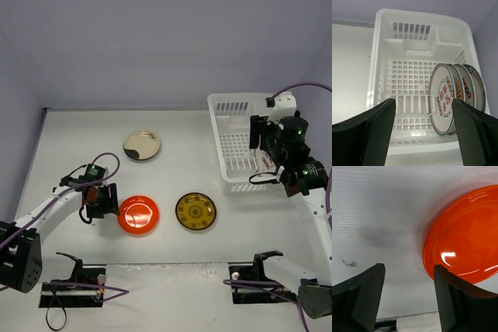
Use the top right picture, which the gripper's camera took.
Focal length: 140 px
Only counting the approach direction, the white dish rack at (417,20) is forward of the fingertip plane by 390 mm.
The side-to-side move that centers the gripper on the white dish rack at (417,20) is 22 mm left.
